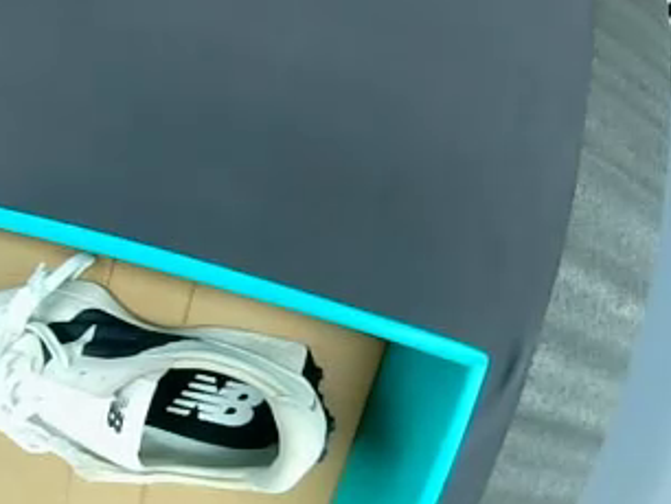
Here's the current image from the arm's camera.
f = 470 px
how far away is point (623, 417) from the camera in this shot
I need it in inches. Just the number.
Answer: 15.2
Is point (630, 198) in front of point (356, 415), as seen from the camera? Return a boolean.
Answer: false
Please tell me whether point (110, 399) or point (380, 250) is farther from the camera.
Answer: point (380, 250)
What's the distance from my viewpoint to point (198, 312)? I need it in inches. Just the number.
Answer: 12.4
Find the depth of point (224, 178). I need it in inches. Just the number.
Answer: 13.0
